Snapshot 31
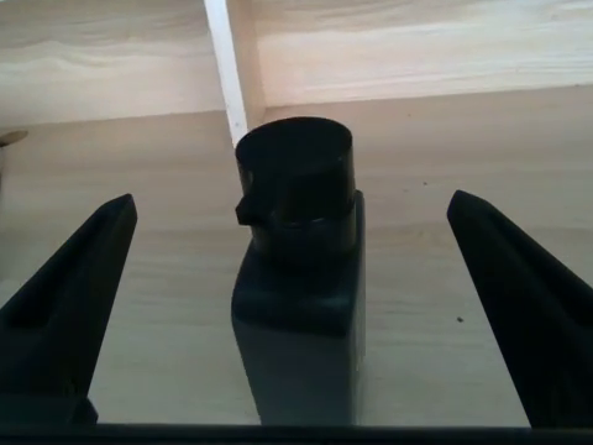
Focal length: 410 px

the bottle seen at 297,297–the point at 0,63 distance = 543 millimeters
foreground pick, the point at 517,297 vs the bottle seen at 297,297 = the point at 517,297
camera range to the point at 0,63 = 462 millimeters
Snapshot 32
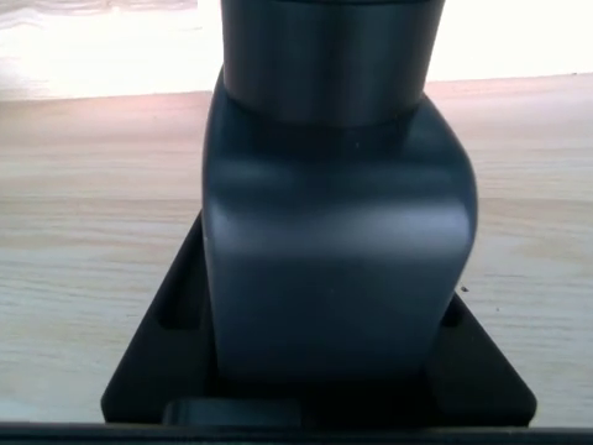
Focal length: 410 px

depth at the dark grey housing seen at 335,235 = 54 millimeters
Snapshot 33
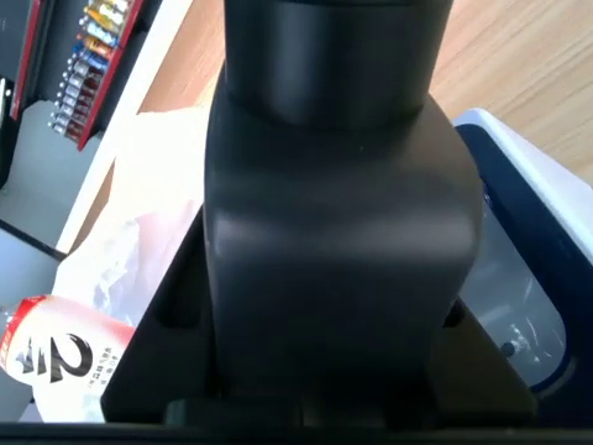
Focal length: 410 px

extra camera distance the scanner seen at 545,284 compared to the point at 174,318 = 24 millimeters
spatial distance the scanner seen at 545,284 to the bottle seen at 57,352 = 302 millimeters
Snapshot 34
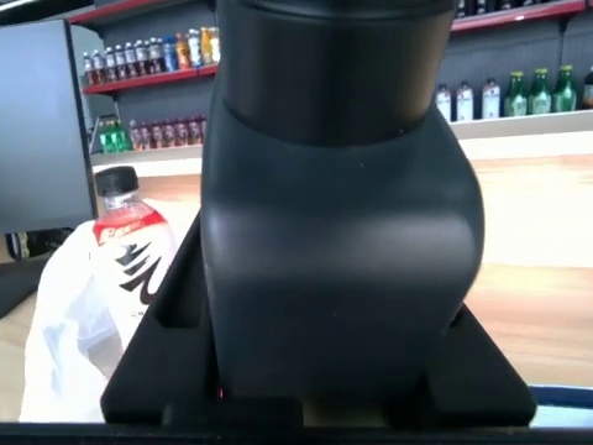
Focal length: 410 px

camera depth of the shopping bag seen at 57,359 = 306 millimeters
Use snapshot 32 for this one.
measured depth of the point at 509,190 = 258 millimeters
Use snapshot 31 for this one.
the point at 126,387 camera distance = 214 millimeters
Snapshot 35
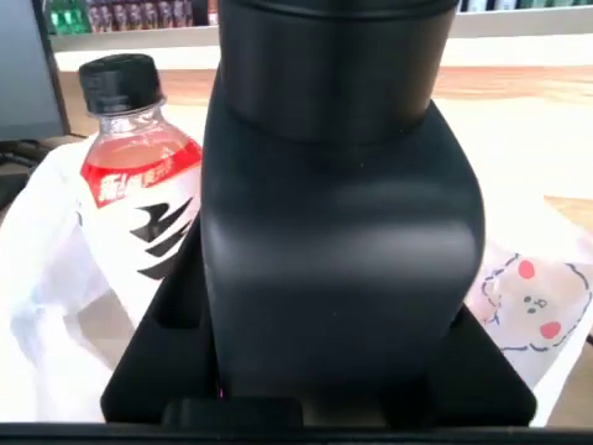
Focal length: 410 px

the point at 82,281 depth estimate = 222 millimeters
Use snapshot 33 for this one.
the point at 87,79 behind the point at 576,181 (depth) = 1671 millimeters
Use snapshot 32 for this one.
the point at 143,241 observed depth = 244 millimeters
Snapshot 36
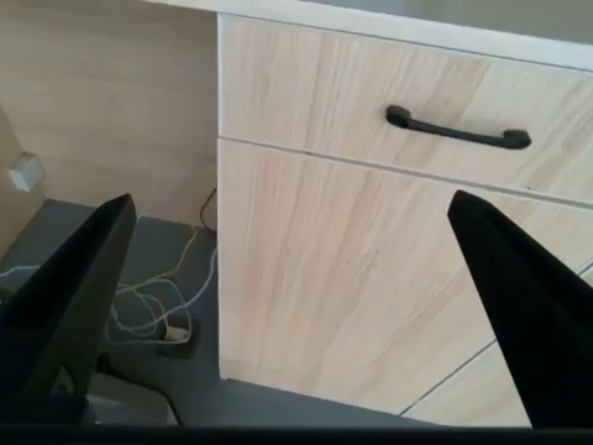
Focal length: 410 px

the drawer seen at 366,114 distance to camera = 402 millimeters
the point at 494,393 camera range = 906 millimeters
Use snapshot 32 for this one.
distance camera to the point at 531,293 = 196 millimeters
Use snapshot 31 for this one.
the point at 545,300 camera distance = 86 millimeters
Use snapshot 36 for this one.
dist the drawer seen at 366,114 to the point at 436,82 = 68 millimeters
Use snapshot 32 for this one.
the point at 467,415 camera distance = 69 millimeters
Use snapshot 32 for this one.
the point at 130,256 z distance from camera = 233 millimeters
